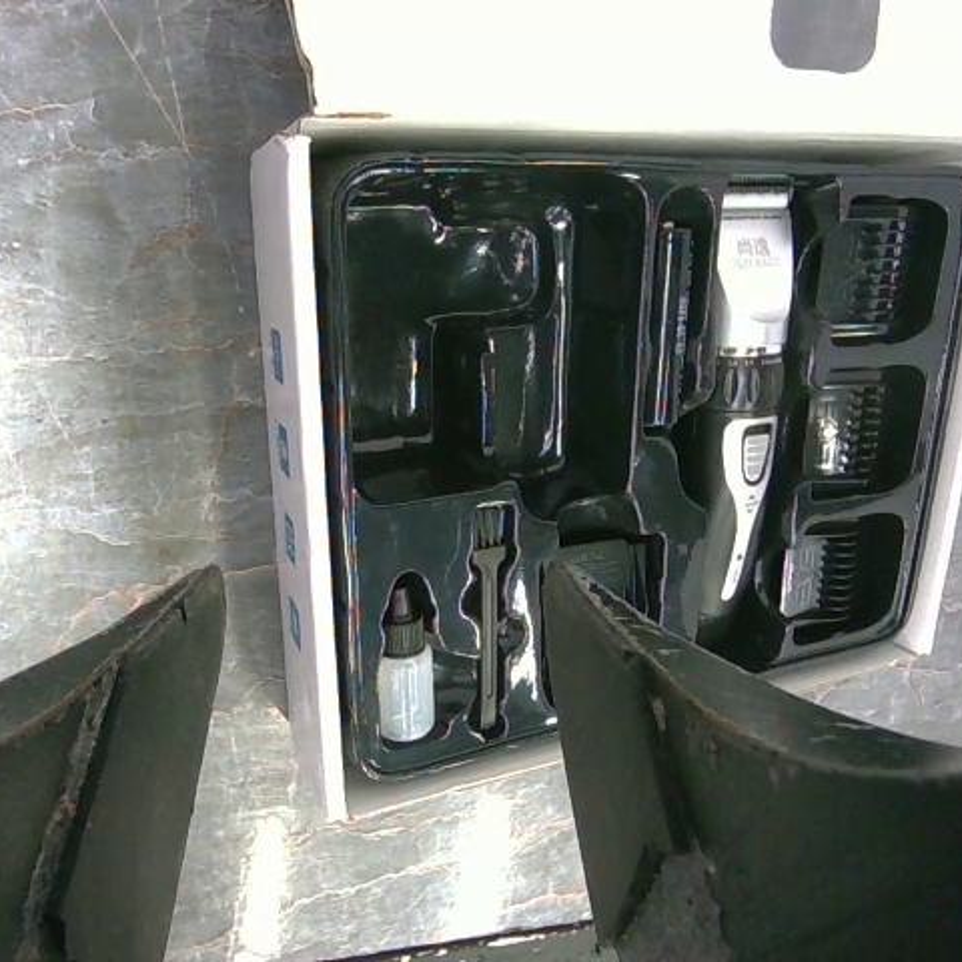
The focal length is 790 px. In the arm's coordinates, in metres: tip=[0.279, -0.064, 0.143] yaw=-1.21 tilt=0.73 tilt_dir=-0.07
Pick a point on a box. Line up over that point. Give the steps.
Box: at (548, 75)
Spot straight below the gripper: (282, 483)
Offset right in the picture ≈ 0.072 m
Offset up in the picture ≈ 0.112 m
Picture right, in the arm's axes = (cos(yaw), sin(yaw)) = (cos(-1.21), sin(-1.21)) = (0.353, -0.936)
Picture up, in the arm's axes = (-sin(yaw), cos(yaw)) = (0.936, 0.353)
Move = offset right · picture right + offset up · picture up = 0.072 · (0.353, -0.936) + 0.112 · (0.936, 0.353) = (0.130, -0.028) m
New position = tip + move = (0.279, -0.064) + (0.130, -0.028) = (0.409, -0.092) m
Distance to move = √(0.130² + (-0.028)²) = 0.133 m
Lined up already (within 0.02 m)? 0.133 ≥ 0.02, so no
